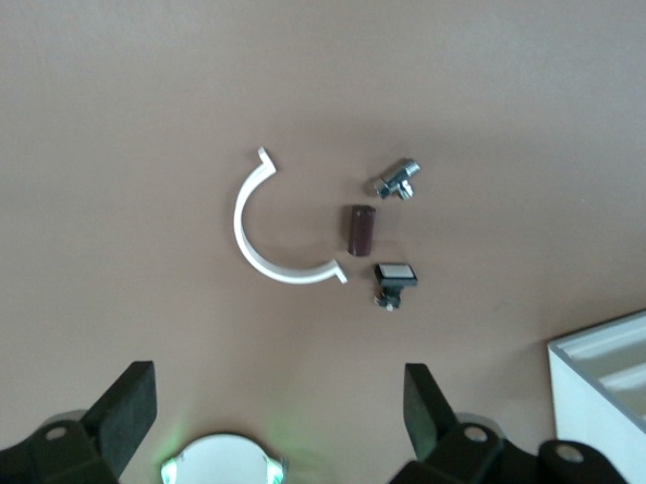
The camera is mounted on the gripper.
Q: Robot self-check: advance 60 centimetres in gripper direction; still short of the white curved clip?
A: No.
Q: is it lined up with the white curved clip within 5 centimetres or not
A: Yes.
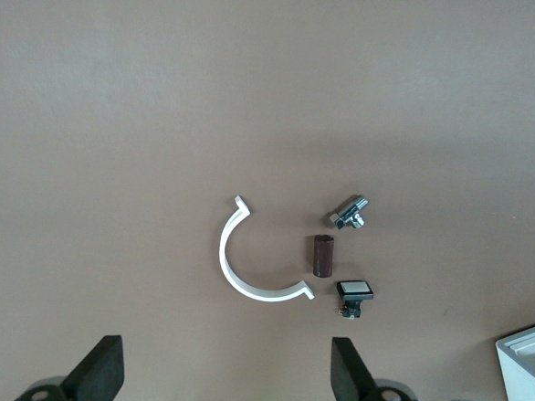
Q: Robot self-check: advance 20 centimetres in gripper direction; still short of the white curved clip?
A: Yes.
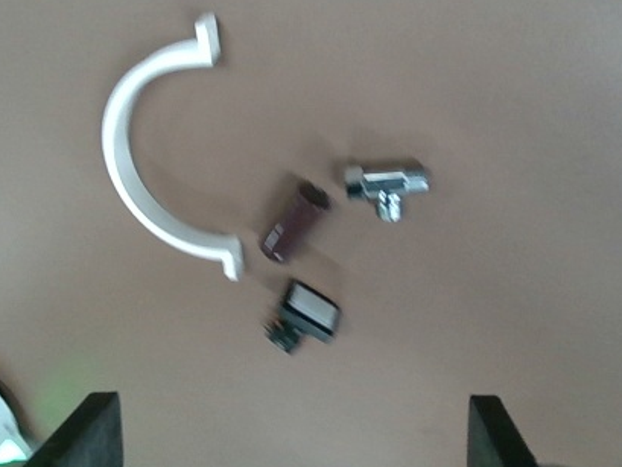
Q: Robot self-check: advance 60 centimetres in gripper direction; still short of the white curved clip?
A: No.
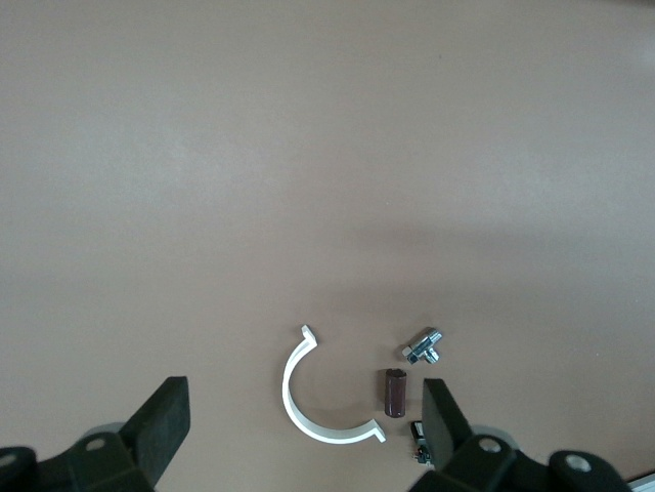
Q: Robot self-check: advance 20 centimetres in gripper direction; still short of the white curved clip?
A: Yes.
